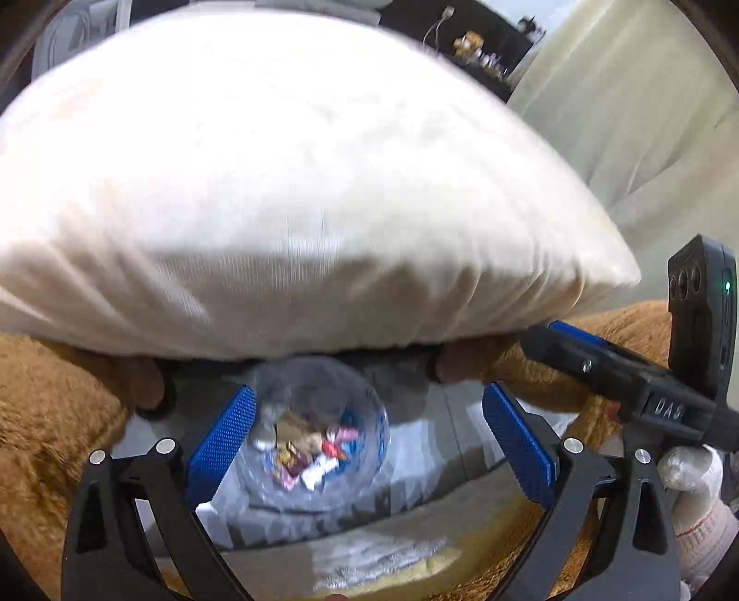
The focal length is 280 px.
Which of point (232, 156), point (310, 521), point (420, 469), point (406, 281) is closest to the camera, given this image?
point (232, 156)

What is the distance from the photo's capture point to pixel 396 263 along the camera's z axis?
0.184 meters

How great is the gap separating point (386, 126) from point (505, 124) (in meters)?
0.482

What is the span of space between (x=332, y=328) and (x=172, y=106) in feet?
0.759

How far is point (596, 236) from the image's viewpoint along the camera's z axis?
1.299 feet

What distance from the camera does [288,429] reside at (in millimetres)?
464

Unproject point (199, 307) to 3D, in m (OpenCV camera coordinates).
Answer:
(-0.107, -0.001, 0.155)

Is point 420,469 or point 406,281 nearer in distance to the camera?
point 406,281

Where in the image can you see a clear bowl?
[319, 430]

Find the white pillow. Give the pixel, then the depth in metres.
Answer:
(296,185), 0.157 metres

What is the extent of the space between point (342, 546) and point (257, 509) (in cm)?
19.4

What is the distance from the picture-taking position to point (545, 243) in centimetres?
26.4

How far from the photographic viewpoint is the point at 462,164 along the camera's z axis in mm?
250

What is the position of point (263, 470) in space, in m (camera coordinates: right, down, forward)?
(-0.178, 0.268, 0.393)

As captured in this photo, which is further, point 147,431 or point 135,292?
point 147,431

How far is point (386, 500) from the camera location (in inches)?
19.40

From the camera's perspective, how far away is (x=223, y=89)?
6.69 inches

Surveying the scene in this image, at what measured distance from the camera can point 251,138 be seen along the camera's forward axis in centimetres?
15.7

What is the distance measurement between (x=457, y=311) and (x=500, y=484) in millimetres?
377
